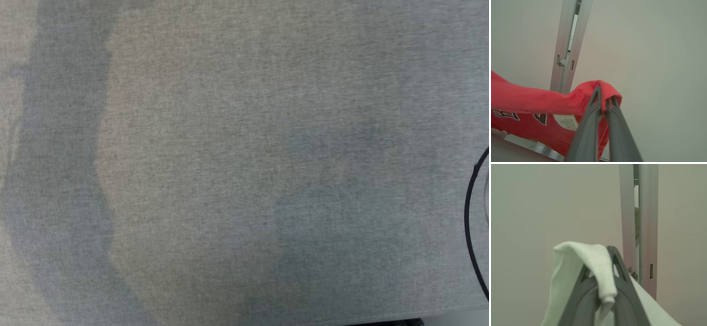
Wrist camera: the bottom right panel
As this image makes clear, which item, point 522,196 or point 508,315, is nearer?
point 522,196

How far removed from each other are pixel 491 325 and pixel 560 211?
24.9cm

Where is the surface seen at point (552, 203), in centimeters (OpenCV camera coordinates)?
(-8.3, -7.5, 34.5)

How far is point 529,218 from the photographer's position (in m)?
0.339

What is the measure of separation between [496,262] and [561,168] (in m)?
0.200

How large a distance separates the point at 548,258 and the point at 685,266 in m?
0.306

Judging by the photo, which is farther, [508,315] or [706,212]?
[706,212]

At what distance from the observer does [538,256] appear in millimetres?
356

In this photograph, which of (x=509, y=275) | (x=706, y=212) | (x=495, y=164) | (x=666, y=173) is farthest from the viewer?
(x=706, y=212)

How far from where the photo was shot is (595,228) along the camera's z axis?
1.231 ft

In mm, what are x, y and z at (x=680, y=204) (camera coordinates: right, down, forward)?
(175, -87, 416)

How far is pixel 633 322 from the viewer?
6.5cm

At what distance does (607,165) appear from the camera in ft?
1.167

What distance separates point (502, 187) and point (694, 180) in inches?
15.03

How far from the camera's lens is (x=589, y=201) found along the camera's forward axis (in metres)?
0.362

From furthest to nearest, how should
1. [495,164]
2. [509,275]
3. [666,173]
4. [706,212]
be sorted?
[706,212], [666,173], [509,275], [495,164]

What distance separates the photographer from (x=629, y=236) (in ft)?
1.310

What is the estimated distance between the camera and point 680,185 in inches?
16.06

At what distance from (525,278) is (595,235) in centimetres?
15.3

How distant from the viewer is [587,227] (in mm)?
371

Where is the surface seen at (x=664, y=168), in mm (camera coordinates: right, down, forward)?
(133, -155, 390)

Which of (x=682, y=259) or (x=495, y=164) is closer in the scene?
(x=495, y=164)

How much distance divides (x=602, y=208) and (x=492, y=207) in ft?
0.632
